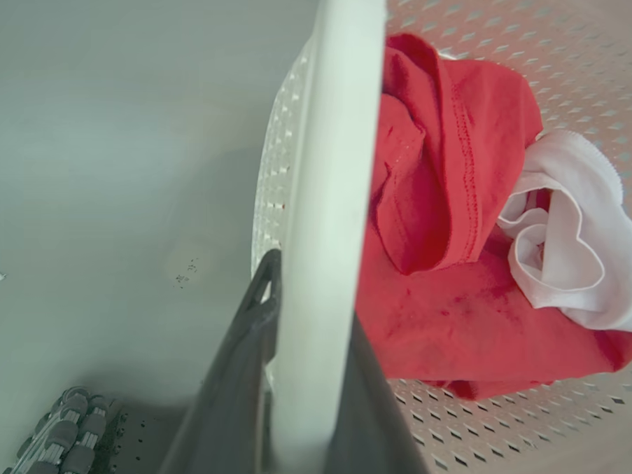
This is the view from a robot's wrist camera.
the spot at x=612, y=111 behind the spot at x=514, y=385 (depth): 35 mm
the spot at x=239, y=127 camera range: 358 mm
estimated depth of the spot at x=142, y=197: 322 mm
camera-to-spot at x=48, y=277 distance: 296 mm
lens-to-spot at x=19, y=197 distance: 281 mm
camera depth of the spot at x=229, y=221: 366 mm
